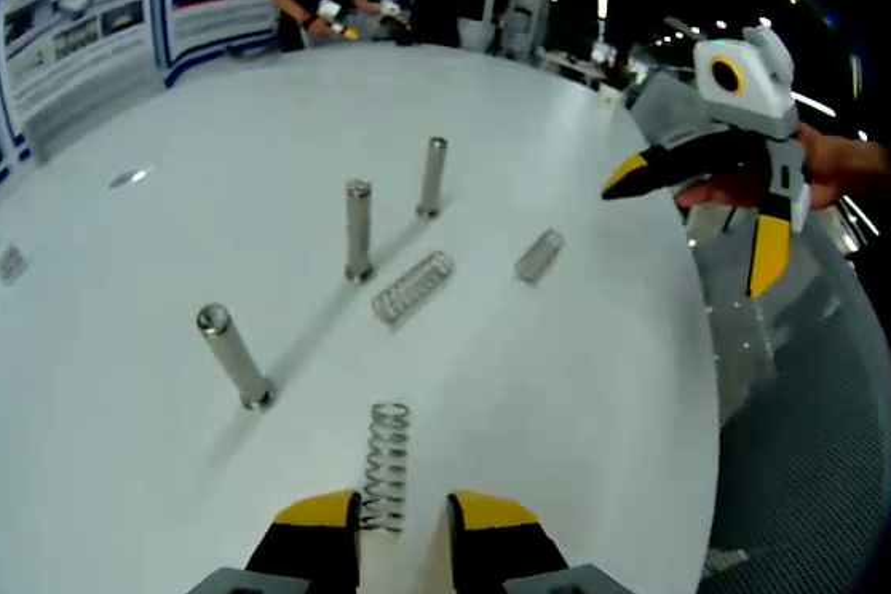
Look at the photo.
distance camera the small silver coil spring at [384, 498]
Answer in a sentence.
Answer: It's about 12 cm away.
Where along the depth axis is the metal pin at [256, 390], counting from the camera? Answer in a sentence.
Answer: It's about 13 cm away.
